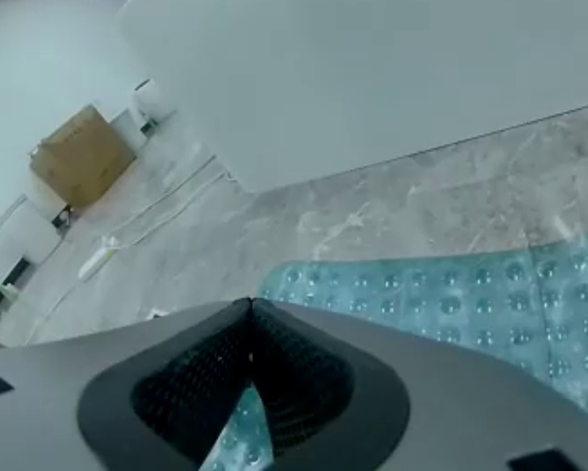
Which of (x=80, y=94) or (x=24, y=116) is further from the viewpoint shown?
(x=80, y=94)

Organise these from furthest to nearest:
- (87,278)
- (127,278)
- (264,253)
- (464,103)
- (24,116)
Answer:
(24,116), (87,278), (127,278), (264,253), (464,103)

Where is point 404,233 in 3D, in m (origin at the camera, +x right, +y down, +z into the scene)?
(0.187, 0.001, 0.457)

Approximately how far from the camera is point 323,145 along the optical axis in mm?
573

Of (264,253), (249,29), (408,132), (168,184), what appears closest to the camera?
(249,29)

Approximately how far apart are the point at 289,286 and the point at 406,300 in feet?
0.681

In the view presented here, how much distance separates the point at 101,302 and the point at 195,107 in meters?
0.735

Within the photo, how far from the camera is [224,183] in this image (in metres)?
0.899

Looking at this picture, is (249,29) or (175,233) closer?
(249,29)

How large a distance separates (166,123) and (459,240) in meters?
2.914

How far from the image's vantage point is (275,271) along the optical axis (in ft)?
1.806

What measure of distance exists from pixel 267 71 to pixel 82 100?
3.163 meters

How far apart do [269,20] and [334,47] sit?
12.1 cm

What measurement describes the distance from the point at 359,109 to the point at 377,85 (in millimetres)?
59

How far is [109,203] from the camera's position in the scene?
1623 mm

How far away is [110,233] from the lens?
47.16 inches

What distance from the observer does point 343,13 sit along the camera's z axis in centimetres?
33.7

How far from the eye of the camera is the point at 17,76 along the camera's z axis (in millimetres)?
1608

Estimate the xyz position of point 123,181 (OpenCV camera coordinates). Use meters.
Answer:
(-1.300, -0.370, 1.810)

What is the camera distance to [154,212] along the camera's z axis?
106.9 centimetres

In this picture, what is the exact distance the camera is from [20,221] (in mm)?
1418

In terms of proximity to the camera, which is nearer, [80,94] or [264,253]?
[264,253]

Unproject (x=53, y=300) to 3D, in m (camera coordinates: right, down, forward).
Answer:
(-1.142, 0.382, 1.054)
